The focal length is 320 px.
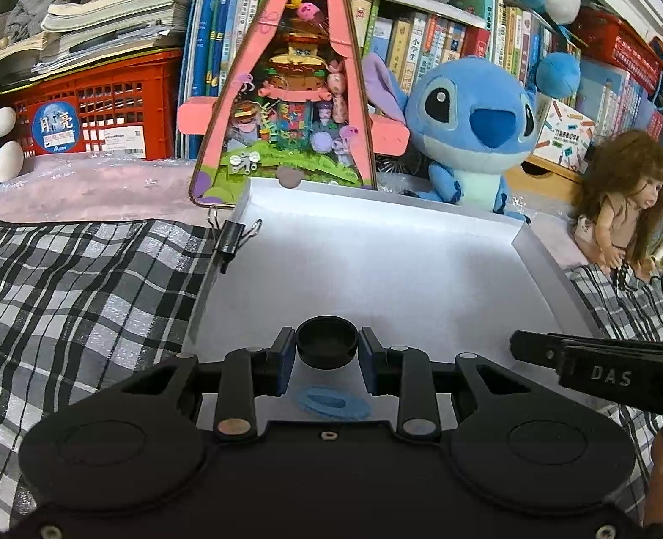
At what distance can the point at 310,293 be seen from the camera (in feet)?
0.711

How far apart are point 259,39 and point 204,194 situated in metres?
0.152

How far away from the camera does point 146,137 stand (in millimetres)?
306

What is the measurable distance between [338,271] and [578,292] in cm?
26.6

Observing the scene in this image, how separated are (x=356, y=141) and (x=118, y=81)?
0.285 meters

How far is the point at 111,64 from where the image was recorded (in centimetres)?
22.8

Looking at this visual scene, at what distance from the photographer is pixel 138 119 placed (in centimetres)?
29.1

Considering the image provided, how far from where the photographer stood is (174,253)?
22.1 cm

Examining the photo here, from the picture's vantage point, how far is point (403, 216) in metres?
0.290

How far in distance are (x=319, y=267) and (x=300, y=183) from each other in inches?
3.52

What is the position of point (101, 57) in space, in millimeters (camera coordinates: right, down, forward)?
(-247, -224, 210)

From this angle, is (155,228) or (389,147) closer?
(155,228)

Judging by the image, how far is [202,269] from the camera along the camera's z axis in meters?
0.219

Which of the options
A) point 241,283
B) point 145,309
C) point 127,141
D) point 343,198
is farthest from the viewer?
point 127,141

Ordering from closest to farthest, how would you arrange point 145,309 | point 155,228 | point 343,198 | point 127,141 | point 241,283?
point 145,309
point 241,283
point 155,228
point 343,198
point 127,141

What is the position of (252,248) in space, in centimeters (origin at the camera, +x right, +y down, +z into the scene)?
(-6.0, -1.5, 23.4)

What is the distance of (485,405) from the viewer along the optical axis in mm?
64

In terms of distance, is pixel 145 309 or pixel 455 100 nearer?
pixel 145 309

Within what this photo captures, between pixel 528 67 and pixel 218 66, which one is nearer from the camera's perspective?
pixel 218 66

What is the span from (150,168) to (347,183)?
0.225m

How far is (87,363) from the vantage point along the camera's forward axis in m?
0.134

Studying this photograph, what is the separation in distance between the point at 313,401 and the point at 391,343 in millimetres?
69

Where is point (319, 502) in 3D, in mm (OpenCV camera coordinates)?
(-2, 38, 41)
